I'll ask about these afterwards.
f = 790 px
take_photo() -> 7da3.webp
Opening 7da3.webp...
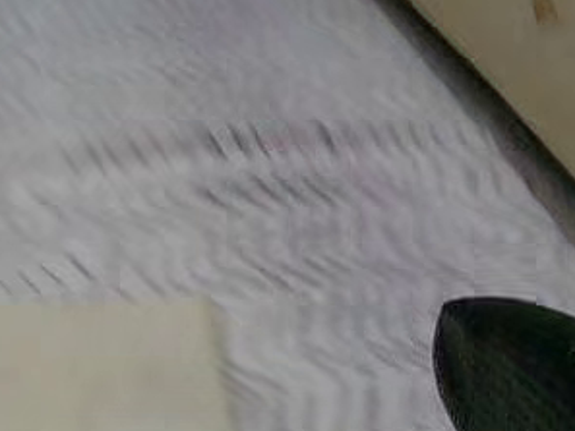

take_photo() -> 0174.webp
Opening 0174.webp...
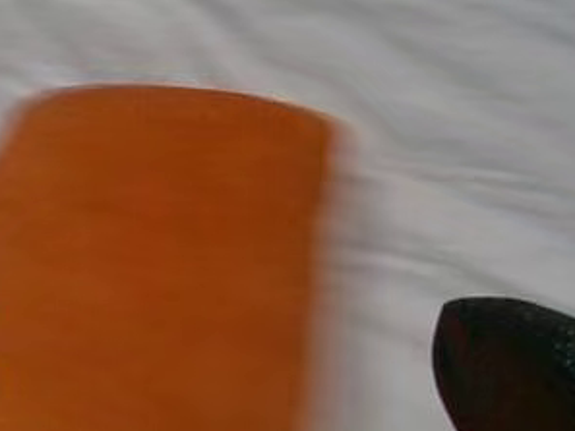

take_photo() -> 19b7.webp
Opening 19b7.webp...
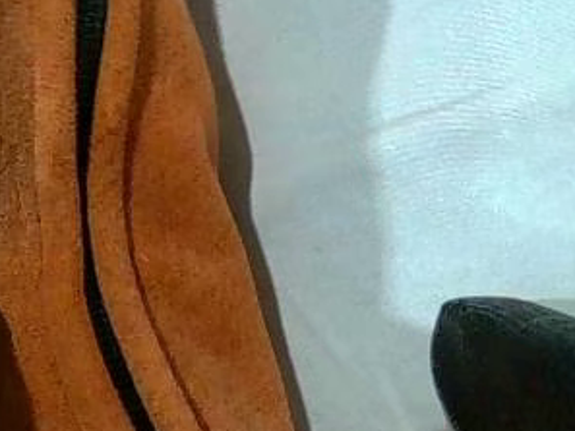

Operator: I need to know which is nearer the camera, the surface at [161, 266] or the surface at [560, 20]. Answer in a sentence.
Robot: Depth-wise, of the surface at [161, 266] and the surface at [560, 20], the nearer is the surface at [161, 266].
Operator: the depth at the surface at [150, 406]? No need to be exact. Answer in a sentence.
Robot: From the viewpoint of this photo, the surface at [150, 406] is 10 centimetres away.
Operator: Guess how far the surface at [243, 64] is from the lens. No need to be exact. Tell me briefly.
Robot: The depth of the surface at [243, 64] is 14 centimetres.
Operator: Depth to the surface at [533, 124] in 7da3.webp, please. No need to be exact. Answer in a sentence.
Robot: In camera coordinates, the surface at [533, 124] in 7da3.webp has a depth of 53 centimetres.
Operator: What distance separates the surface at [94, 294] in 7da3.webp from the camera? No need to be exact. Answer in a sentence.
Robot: From where the picture was taken, the surface at [94, 294] in 7da3.webp is about 43 centimetres away.
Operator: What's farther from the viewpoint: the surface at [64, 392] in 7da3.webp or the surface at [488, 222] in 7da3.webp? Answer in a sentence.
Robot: Comparing the surface at [488, 222] in 7da3.webp and the surface at [64, 392] in 7da3.webp, the more distant object is the surface at [488, 222] in 7da3.webp.
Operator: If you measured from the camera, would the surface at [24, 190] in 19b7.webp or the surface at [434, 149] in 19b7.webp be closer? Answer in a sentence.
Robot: Comparing the surface at [24, 190] in 19b7.webp with the surface at [434, 149] in 19b7.webp, the nearer to the camera is the surface at [24, 190] in 19b7.webp.
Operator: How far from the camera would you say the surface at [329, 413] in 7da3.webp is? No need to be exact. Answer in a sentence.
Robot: In camera coordinates, the surface at [329, 413] in 7da3.webp has a depth of 38 centimetres.
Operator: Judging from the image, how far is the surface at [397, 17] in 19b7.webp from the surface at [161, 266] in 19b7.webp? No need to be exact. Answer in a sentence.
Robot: The actual distance between the surface at [397, 17] in 19b7.webp and the surface at [161, 266] in 19b7.webp is close to 6 centimetres.
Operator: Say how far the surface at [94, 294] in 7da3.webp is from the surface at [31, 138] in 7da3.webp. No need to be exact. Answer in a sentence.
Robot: From the surface at [94, 294] in 7da3.webp to the surface at [31, 138] in 7da3.webp it is 18 centimetres.
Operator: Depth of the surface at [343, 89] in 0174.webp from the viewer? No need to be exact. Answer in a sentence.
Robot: The distance from the camera to the surface at [343, 89] in 0174.webp is 66 centimetres.
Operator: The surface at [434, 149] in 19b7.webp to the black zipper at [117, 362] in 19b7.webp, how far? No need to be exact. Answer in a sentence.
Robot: Between the surface at [434, 149] in 19b7.webp and the black zipper at [117, 362] in 19b7.webp, the distance is 7 centimetres.
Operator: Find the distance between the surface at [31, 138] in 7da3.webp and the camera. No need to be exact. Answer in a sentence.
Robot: The camera is separated from the surface at [31, 138] in 7da3.webp by 55 centimetres.
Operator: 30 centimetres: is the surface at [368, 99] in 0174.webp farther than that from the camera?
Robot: Yes.
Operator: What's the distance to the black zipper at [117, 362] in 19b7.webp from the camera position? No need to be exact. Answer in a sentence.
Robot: The range from the camera to the black zipper at [117, 362] in 19b7.webp is 10 centimetres.
